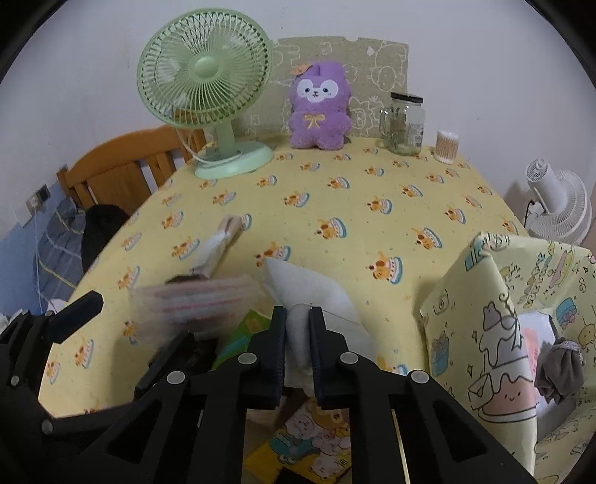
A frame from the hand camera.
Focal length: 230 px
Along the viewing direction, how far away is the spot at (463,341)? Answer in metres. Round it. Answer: About 0.09 m.
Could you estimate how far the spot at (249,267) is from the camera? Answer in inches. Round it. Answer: Estimated at 9 in.
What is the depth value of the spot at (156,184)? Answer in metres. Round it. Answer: Maybe 0.67 m.
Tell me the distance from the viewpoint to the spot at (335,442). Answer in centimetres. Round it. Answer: The depth is 10 cm.
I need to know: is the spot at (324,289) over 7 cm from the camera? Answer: Yes
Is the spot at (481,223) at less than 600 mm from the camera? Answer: Yes
